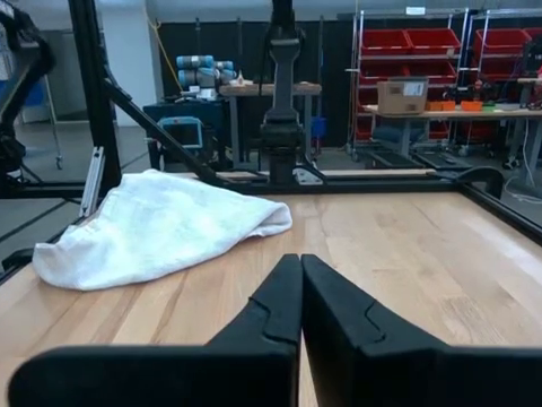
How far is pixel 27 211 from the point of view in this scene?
325.3 cm

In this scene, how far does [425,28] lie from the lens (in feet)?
14.421

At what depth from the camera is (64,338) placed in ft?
1.157

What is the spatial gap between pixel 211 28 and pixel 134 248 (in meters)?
4.484

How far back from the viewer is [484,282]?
44.1 cm

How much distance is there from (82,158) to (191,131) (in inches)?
87.78

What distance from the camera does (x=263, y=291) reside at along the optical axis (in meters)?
0.079

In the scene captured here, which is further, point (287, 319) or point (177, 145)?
point (177, 145)

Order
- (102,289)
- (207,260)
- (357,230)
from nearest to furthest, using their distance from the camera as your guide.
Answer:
(102,289) < (207,260) < (357,230)

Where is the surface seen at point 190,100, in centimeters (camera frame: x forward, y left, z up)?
(297.0, 66.0, 84.4)

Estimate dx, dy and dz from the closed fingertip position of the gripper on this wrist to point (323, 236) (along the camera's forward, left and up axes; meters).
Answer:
(0.461, -0.073, -0.033)

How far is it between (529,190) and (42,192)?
13.586ft

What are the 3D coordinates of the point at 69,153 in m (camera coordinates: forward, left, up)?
(4.620, 2.589, 0.646)

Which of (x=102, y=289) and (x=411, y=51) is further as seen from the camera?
(x=411, y=51)

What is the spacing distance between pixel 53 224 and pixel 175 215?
2.997 m

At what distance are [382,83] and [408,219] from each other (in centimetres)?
278.8

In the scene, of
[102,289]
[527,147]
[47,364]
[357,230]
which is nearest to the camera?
[47,364]

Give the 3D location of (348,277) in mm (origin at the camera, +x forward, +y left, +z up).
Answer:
(457, -96, -92)

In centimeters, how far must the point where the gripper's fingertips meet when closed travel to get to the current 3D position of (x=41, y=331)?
36.6

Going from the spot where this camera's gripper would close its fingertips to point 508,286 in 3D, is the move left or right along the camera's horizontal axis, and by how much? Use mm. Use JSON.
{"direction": "right", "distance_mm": 271}

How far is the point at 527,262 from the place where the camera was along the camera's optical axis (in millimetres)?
484

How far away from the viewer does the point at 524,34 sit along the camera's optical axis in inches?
164.02

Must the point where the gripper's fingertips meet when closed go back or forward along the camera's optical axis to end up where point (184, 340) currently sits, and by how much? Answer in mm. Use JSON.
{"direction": "forward", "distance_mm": 240}

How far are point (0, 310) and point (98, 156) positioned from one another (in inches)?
15.67

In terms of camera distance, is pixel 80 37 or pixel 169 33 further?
pixel 169 33

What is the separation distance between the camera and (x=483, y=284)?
0.436 metres

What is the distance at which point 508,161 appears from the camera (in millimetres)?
4126
